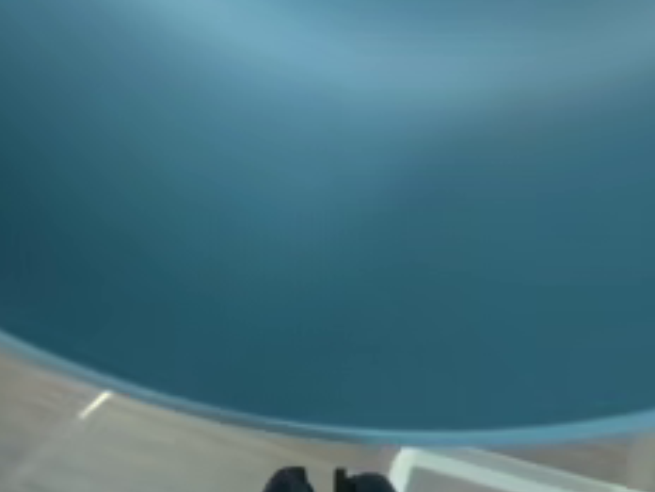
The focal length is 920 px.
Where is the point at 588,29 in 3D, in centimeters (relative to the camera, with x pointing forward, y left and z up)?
(13.1, -3.8, 3.2)

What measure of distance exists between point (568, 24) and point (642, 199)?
0.102 feet

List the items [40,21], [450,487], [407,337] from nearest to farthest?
[407,337], [40,21], [450,487]

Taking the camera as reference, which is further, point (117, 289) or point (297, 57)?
point (297, 57)

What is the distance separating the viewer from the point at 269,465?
19.3 cm

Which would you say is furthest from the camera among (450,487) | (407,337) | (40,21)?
(450,487)

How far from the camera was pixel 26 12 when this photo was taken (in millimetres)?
131

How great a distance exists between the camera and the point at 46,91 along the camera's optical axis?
12.7 centimetres

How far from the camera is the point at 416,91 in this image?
134 mm

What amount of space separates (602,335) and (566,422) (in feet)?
0.041

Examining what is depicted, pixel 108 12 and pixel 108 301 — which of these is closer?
pixel 108 301

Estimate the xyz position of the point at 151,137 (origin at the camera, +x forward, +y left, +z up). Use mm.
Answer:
(128, 25, 15)

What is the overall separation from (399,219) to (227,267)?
2.4cm

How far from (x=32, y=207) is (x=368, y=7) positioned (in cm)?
5.9

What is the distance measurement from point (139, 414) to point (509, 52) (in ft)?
0.359

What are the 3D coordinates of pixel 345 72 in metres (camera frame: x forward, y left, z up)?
(0.137, -0.003, 0.026)

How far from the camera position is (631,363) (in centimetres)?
10.3

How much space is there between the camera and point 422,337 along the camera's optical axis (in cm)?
11.1

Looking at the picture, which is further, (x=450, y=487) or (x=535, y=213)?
(x=450, y=487)

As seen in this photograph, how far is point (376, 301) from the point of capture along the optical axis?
115 millimetres

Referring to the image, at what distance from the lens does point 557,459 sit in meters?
0.180

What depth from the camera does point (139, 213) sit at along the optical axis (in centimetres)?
12.1
